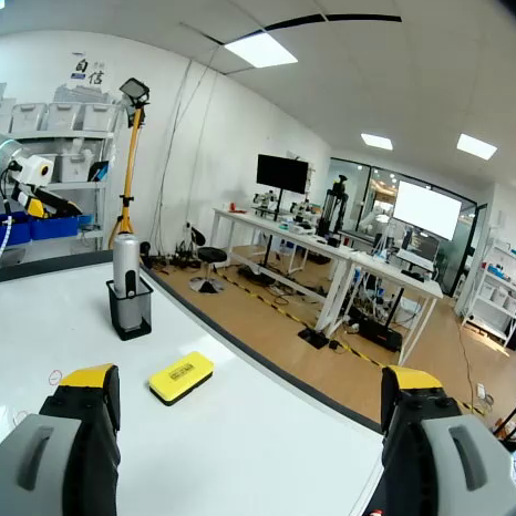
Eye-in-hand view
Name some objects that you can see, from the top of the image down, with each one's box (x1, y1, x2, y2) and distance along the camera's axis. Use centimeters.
- black monitor: [257, 154, 308, 194], 238.1 cm
- white projection screen: [393, 180, 462, 240], 149.1 cm
- white desk: [210, 208, 352, 331], 166.5 cm
- black stool: [189, 247, 227, 293], 207.8 cm
- white desk: [327, 252, 443, 364], 131.0 cm
- black metal holder: [106, 279, 153, 341], 38.9 cm
- yellow whiteboard eraser: [148, 352, 214, 405], 30.1 cm

